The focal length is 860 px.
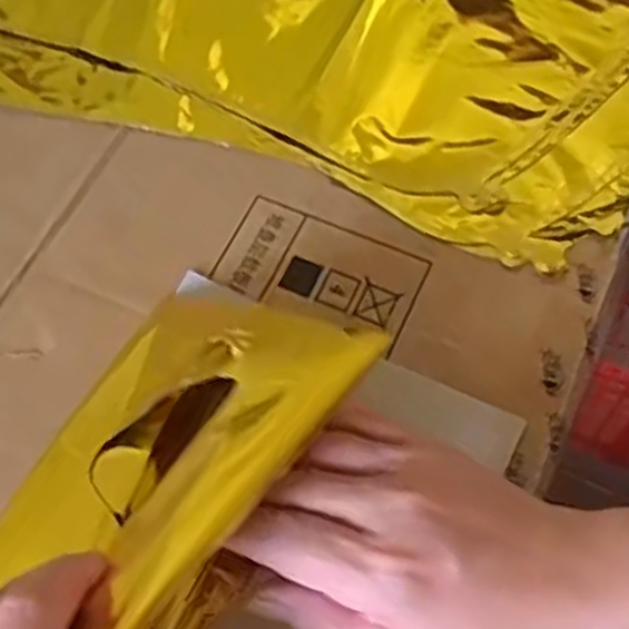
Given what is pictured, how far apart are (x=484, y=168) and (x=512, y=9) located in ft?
0.348

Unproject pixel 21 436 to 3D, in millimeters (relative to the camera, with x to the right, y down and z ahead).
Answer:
(-121, 52, 361)

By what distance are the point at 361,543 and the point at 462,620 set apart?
0.041m

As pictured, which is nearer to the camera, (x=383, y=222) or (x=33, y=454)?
(x=33, y=454)

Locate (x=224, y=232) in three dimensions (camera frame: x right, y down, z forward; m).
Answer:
(-0.041, -0.037, 0.414)

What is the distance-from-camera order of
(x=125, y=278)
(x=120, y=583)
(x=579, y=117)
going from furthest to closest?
(x=579, y=117) > (x=125, y=278) > (x=120, y=583)

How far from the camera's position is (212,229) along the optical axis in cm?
41.5

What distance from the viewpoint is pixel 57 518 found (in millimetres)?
322

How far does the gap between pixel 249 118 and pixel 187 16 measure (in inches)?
3.32

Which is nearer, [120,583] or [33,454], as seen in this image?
[120,583]

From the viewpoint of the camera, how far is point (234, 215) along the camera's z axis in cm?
41.8

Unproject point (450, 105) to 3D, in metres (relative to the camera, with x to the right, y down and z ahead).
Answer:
(0.070, -0.104, 0.452)

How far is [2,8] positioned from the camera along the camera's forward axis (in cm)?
49.3

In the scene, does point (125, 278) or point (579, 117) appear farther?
point (579, 117)

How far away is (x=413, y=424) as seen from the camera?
0.366 meters

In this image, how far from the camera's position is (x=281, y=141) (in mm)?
439

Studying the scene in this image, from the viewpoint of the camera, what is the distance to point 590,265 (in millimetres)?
408

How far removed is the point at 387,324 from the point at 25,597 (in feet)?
0.671

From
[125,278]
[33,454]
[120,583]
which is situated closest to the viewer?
[120,583]

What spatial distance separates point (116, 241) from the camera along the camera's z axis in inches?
16.16

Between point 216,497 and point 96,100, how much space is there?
10.02 inches

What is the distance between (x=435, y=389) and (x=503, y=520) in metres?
0.100

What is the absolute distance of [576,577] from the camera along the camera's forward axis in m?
0.272
